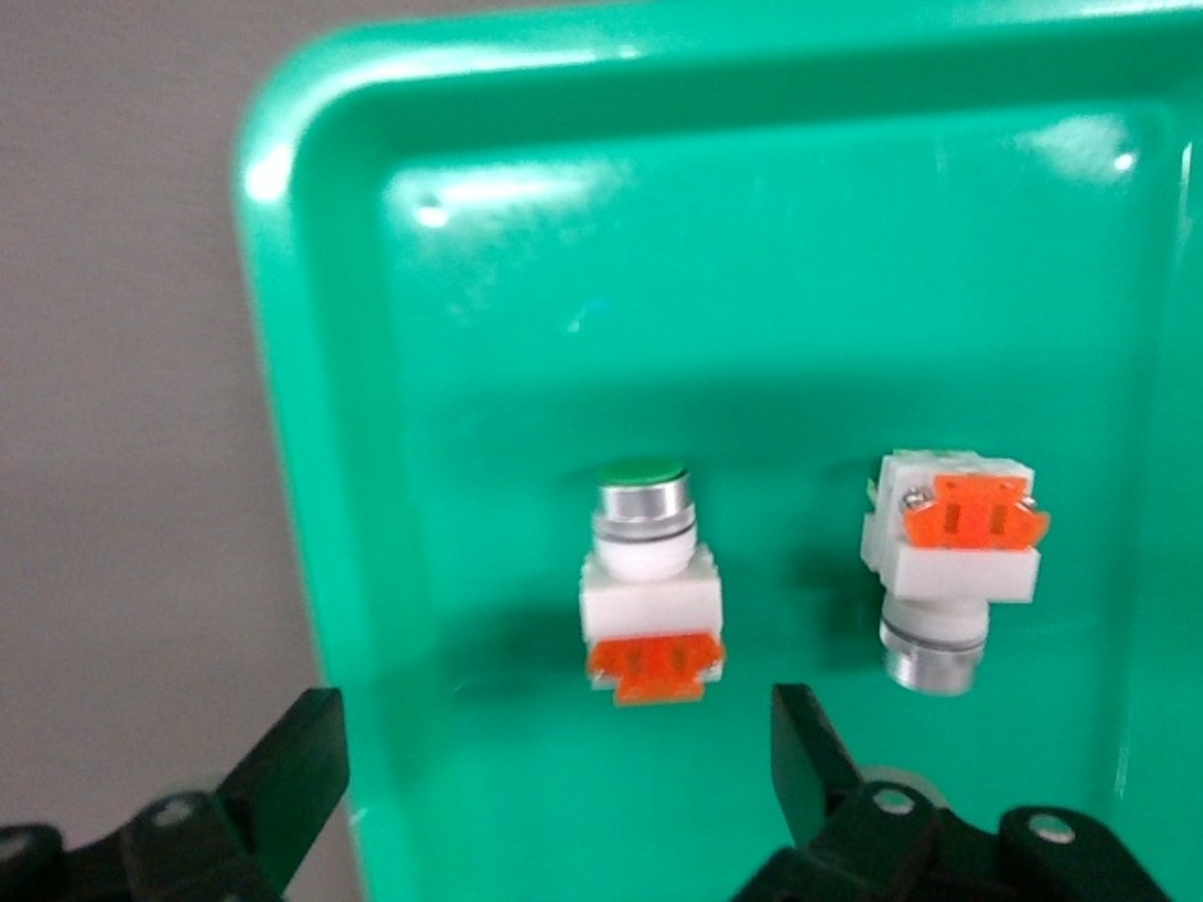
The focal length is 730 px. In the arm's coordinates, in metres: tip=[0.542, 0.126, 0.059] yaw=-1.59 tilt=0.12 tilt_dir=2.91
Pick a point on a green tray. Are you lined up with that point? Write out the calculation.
Green tray: at (775, 245)
Spot straight below the gripper: (578, 622)
Error right in the picture ~ 0.057 m
Error up in the picture ~ 0.109 m
Picture right, in the arm's axes = (cos(yaw), sin(yaw)) = (cos(-1.59), sin(-1.59)) = (-0.019, -1.000)
Picture up, in the arm's axes = (-sin(yaw), cos(yaw)) = (1.000, -0.019)
Move = error right * picture right + error up * picture up = 0.057 * (-0.019, -1.000) + 0.109 * (1.000, -0.019) = (0.108, -0.059) m
Goal = tip + move = (0.542, 0.126) + (0.108, -0.059) = (0.650, 0.067) m
Length of the move = sqrt(0.108**2 + (-0.059)**2) = 0.123 m
Lined up (within 0.02 m)? 0.123 >= 0.02, so no
